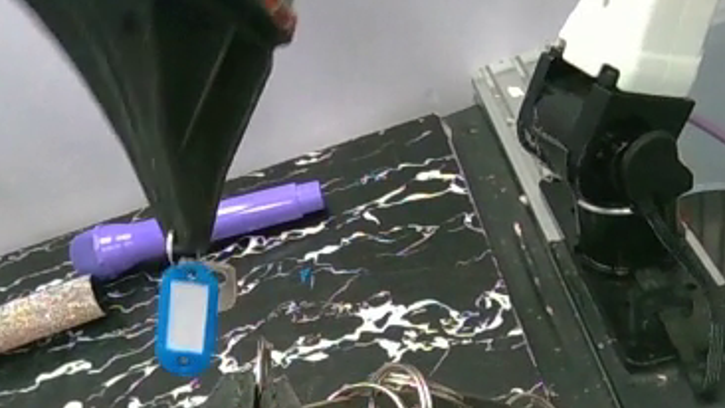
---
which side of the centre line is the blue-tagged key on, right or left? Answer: Left
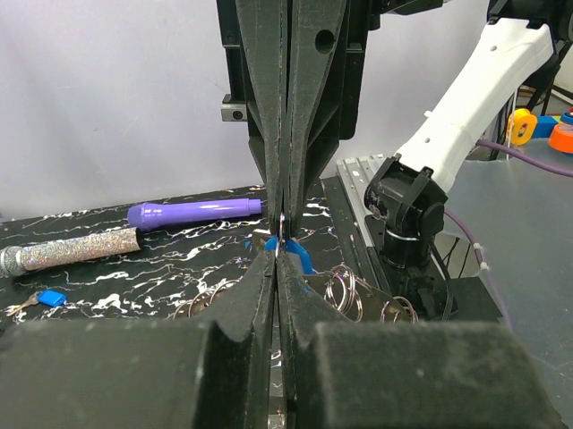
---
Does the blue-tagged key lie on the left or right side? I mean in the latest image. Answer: Left
